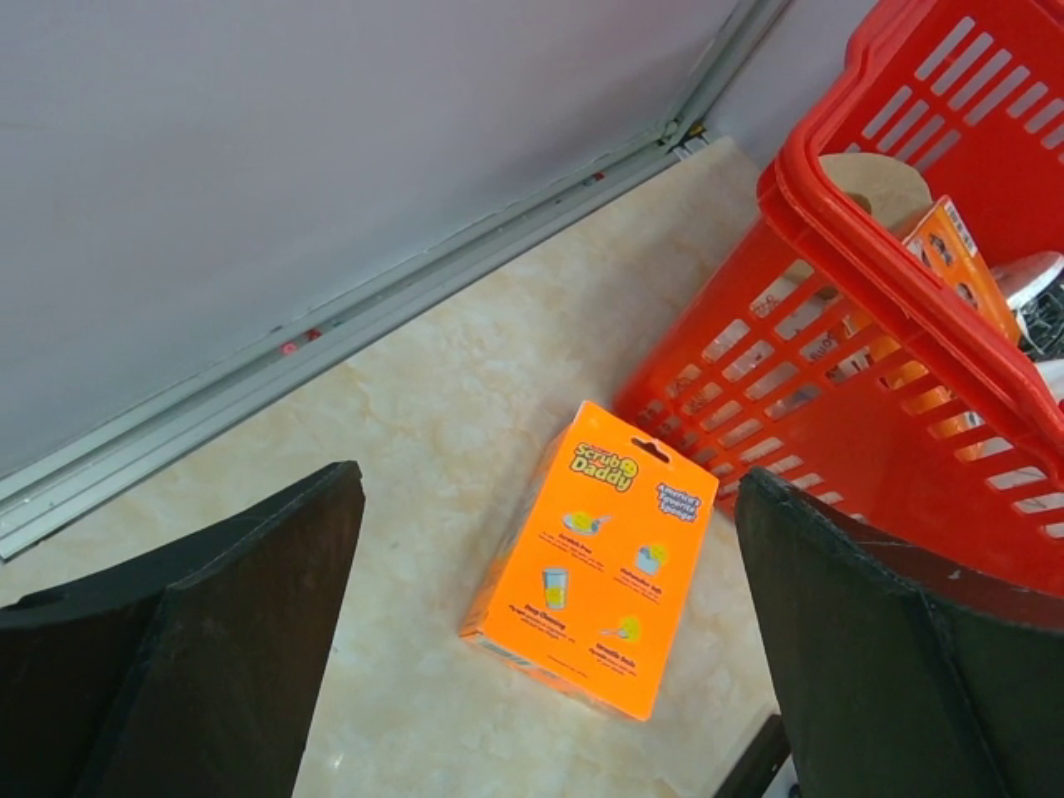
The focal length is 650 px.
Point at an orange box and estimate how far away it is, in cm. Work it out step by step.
Position in the image: (577, 602)
Edge pixels: (548, 683), (664, 447)
Apparent size = sqrt((664 - 548)^2 + (683 - 447)^2) = 263 px
Real size: about 15.2 cm
Distance from the camera = focal length * real size / apparent size = 650 * 15.2 / 263 = 37.6 cm
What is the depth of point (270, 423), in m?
0.364
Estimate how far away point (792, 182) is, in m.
0.229
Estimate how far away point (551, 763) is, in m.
0.349
